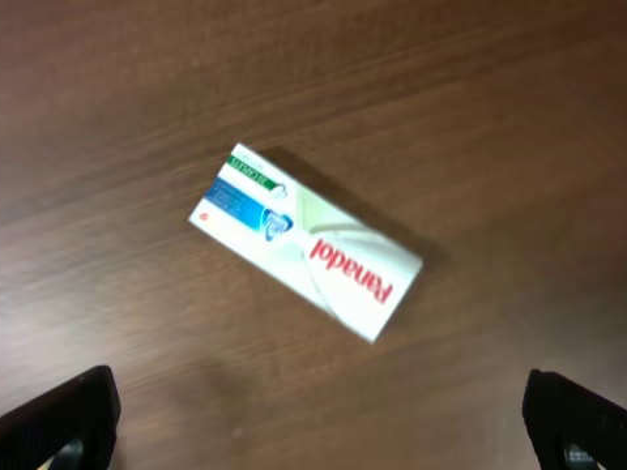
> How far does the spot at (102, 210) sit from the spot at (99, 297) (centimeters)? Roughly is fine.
5 centimeters
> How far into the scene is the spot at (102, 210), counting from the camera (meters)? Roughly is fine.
0.26 meters
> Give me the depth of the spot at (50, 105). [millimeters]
269 millimeters
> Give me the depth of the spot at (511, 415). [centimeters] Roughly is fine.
24 centimeters
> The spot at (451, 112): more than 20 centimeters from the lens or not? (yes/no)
yes
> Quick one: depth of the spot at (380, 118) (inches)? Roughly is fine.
10 inches
